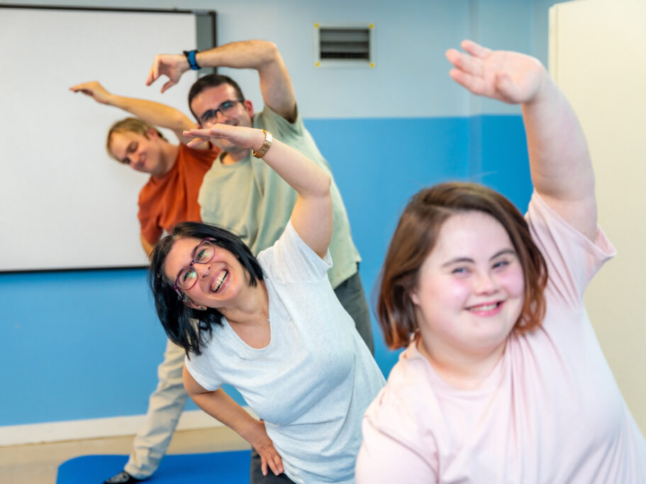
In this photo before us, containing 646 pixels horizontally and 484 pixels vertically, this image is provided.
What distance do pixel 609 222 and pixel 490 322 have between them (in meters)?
1.45

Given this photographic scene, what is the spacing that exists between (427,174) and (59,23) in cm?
197

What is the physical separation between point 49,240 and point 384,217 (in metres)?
1.69

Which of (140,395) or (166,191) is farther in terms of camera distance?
(140,395)

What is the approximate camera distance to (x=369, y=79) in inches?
141

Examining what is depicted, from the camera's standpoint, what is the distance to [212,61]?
2.18m

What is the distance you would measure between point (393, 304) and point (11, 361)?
2.85 meters

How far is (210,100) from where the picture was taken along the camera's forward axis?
2321mm

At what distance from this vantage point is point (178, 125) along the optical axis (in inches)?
109

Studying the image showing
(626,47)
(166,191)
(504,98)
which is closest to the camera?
(504,98)

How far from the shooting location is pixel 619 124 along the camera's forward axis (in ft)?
7.41

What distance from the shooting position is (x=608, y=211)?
2.34 metres

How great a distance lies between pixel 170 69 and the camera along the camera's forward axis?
2.12 m

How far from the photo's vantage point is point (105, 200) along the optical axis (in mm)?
3413

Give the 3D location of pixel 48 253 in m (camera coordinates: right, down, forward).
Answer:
(-1.35, 0.06, 3.40)

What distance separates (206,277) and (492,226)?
0.77m

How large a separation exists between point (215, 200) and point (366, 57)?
1.49m

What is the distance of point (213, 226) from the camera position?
1.77 metres

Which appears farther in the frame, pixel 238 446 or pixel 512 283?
pixel 238 446

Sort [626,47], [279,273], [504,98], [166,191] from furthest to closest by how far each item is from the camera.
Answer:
[166,191] → [626,47] → [279,273] → [504,98]

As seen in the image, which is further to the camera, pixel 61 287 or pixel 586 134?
pixel 61 287

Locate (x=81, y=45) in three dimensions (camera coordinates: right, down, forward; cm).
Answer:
(-115, -94, 330)

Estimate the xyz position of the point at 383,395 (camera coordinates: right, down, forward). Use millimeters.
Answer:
(106, 268, 1212)
